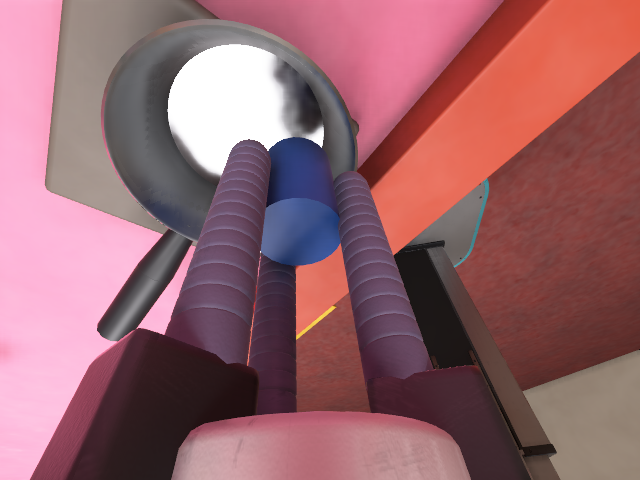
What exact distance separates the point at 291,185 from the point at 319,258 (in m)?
0.035

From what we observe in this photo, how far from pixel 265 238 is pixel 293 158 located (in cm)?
3.7

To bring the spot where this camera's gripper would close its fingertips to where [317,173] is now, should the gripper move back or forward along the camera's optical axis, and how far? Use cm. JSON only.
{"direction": "back", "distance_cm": 1.9}

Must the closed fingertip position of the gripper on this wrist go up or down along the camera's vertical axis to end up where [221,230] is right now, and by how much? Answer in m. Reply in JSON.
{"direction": "down", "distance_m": 0.022}

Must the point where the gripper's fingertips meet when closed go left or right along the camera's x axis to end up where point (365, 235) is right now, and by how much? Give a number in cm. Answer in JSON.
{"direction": "right", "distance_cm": 2.8}

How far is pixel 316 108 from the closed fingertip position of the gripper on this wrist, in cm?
6.1

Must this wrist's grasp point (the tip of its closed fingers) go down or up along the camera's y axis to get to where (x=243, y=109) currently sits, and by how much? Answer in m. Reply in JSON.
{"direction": "up", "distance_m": 0.051}

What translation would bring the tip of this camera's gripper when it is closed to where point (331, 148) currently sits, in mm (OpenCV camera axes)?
(19, -30, 31)

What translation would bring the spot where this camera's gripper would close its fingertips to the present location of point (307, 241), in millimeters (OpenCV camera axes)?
(7, 25, -22)

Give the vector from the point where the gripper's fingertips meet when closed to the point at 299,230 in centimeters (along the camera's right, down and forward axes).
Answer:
(0.5, 2.1, -2.6)

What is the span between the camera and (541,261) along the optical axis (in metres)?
1.553

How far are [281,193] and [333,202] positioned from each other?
0.021m

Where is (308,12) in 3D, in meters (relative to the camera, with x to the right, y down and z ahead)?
(-0.006, -0.120, 0.150)

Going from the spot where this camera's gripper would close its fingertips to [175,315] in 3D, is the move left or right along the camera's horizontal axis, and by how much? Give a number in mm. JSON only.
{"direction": "left", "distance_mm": 17}

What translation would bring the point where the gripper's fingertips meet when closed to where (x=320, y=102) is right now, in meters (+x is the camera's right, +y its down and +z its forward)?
(0.013, -0.052, 0.020)

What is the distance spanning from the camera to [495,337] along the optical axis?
213.7 cm

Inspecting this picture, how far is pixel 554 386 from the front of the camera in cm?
284.2

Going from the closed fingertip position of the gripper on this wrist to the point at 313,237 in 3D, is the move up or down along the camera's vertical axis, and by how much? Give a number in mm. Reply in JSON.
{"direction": "down", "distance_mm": 23}

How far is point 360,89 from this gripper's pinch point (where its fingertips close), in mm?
88

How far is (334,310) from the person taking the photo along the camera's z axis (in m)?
1.744
